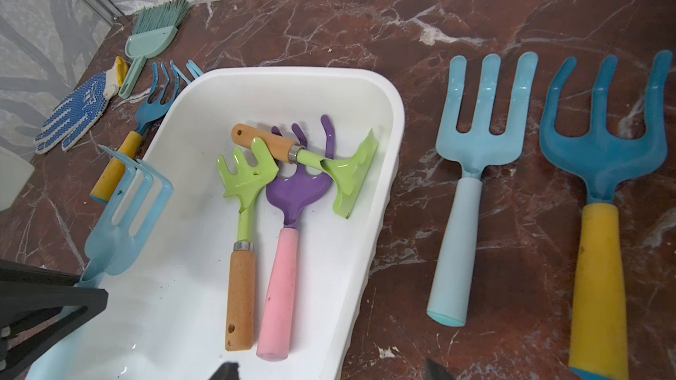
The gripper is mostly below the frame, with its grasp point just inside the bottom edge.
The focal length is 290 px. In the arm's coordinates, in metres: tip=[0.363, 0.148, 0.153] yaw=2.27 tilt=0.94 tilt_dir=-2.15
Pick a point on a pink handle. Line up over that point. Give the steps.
Pink handle: pixel (281, 260)
Spot straight below the gripper: (399, 361)
Offset right in the picture ≈ -0.092 m
Offset up in the picture ≈ 0.072 m
Picture right, in the arm's axes = (cos(yaw), sin(yaw)) = (cos(2.27), sin(2.27)) = (-0.644, 0.765)
Picture up, in the arm's axes = (-sin(yaw), cos(yaw)) = (-0.765, -0.644)
Move = offset right × picture right + offset up × picture up = -0.092 × (-0.644, 0.765) + 0.072 × (-0.765, -0.644) = (0.004, -0.117) m
New position = tip + move = (0.363, 0.148) + (0.004, -0.117) = (0.367, 0.031) m
Distance to move = √(0.004² + (-0.117)²) = 0.117 m
Lined up already (within 0.02 m)? 0.117 ≥ 0.02, so no
